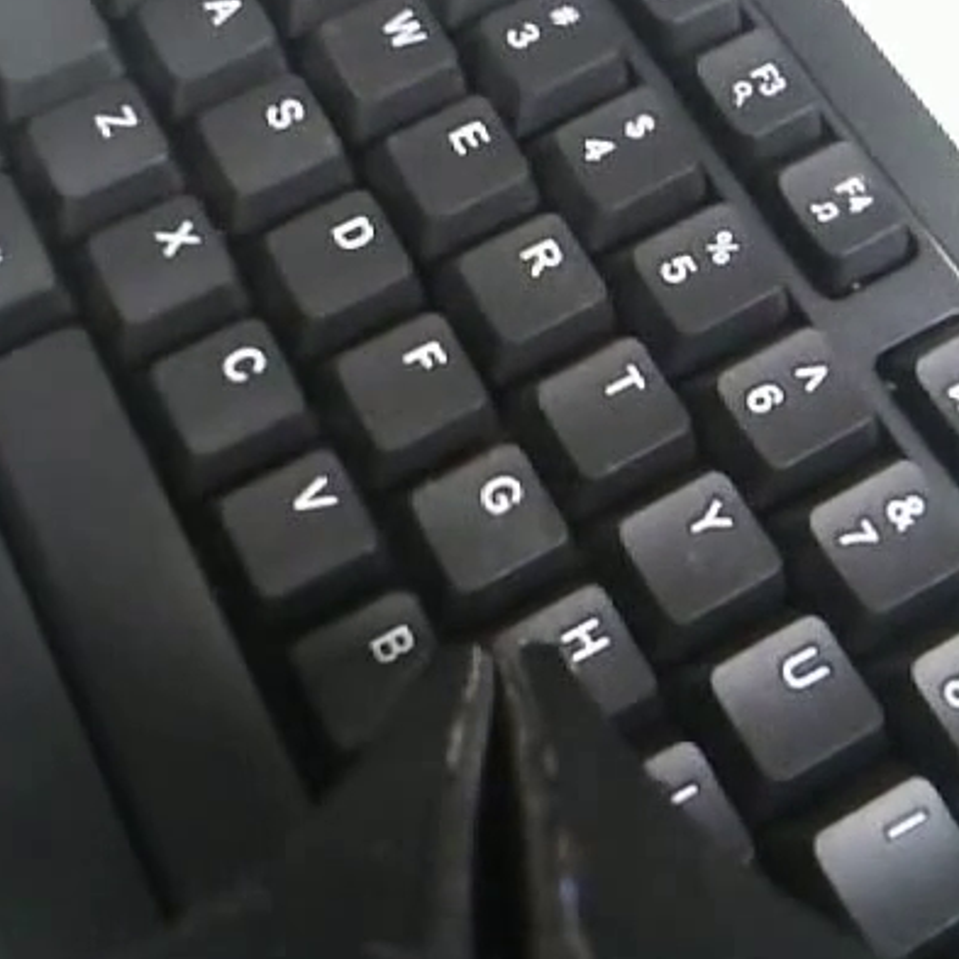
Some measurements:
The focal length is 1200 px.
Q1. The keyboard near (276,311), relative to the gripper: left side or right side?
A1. Left.

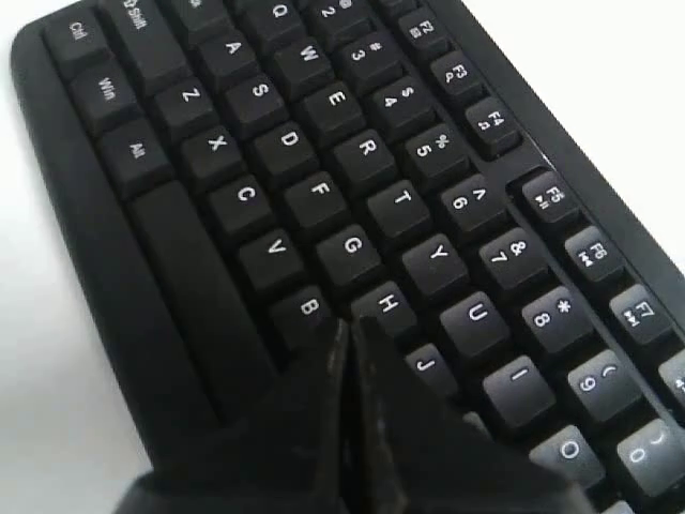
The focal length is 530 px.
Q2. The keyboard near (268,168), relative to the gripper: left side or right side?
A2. Left.

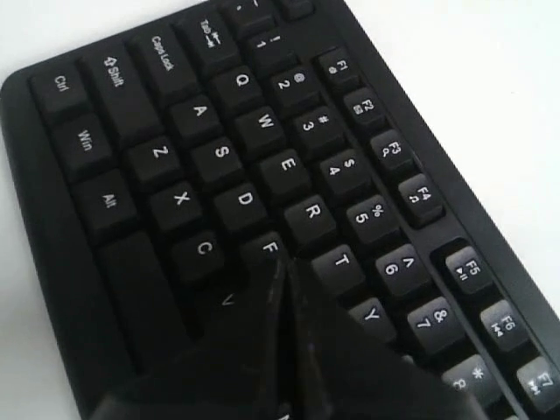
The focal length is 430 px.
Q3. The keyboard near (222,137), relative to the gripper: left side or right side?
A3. Left.

